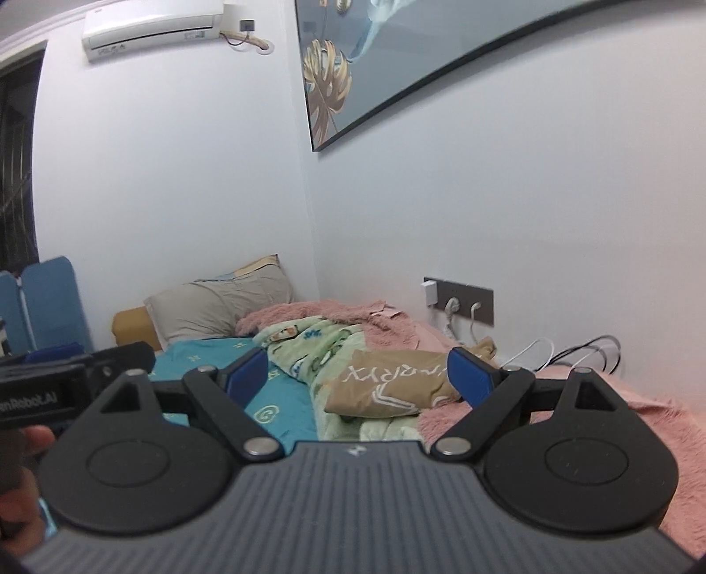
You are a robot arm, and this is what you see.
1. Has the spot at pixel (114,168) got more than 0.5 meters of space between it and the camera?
Yes.
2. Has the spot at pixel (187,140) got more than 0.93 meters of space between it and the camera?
Yes.
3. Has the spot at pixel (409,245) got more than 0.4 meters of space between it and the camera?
Yes.
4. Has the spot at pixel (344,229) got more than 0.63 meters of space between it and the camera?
Yes.
